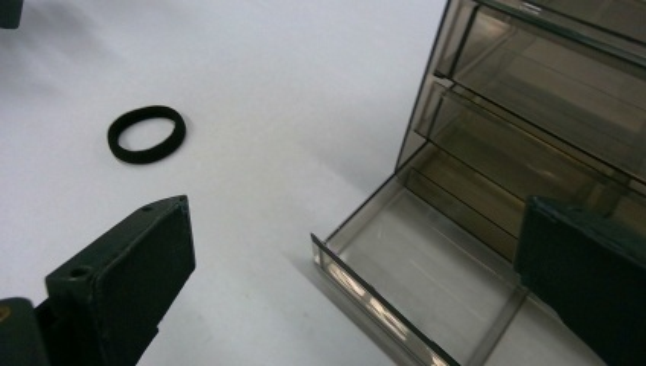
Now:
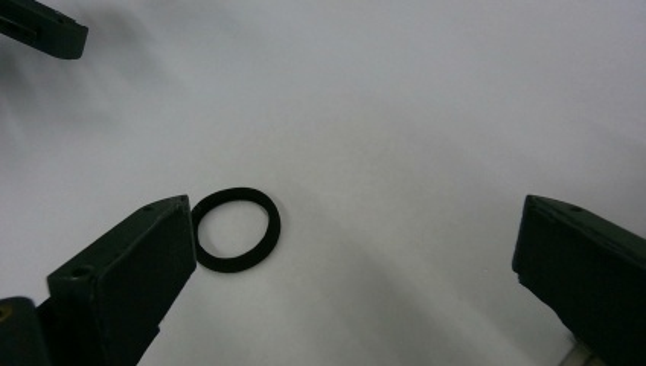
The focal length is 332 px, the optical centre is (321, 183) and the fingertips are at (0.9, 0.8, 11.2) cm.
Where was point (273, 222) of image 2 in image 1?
[178, 128]
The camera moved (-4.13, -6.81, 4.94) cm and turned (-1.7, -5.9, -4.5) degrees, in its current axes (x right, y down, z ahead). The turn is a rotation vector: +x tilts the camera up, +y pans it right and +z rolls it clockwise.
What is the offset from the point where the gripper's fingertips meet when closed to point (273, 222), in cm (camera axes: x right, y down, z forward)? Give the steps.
In image 1: (178, 128)
Lens distortion: small
Corrected for the turn = (178, 128) rotated by (1.7, 5.9, 4.5) degrees = (221, 111)
Disparity in y = 111 - 222 = -111 px
Pixels from centre = 111 - 183 = -72 px
Depth = (focal length * move down - pixels from centre * move ahead) / disparity = (332 * (-6.81) - (-72) * 4.94) / (-111) = (-2260.92 - (-355.68)) / (-111) = -1905.24 / (-111) = 17.2 cm
Right of the camera = (x - centre x) * depth / focal length = (273 - 321) * 17.2 / 332 = -2.5 cm
Down from the camera = (y - centre y) * depth / focal length = (222 - 183) * 17.2 / 332 = 2.0 cm
Offset = (right, down, depth) - fingertips = (-2.5, 2.0, 17.2) - (0.9, 0.8, 11.2) = (-3.4, 1.2, 6.0) cm
Between the fingers? no
